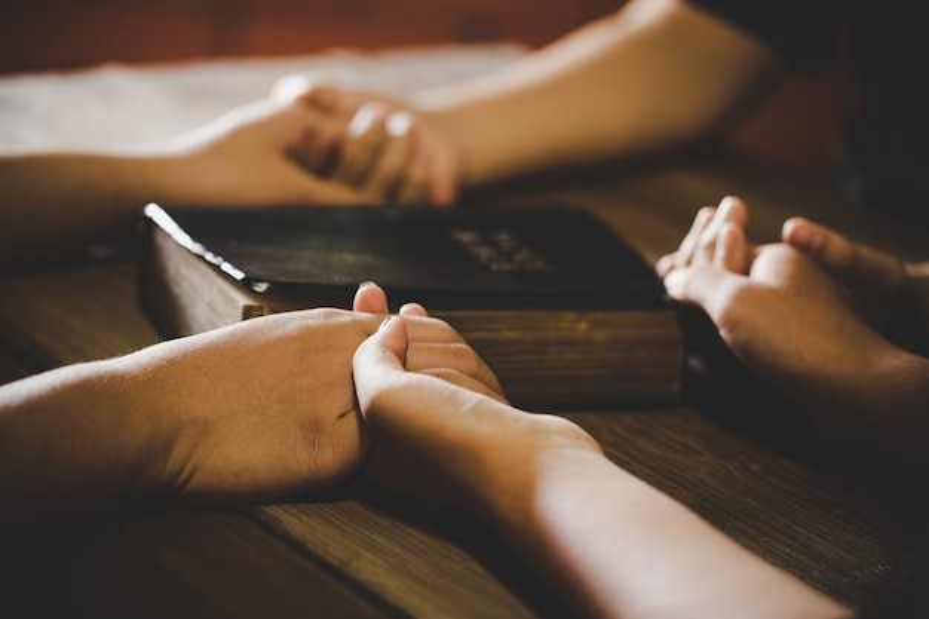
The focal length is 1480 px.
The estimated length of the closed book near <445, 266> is 23.0 centimeters.
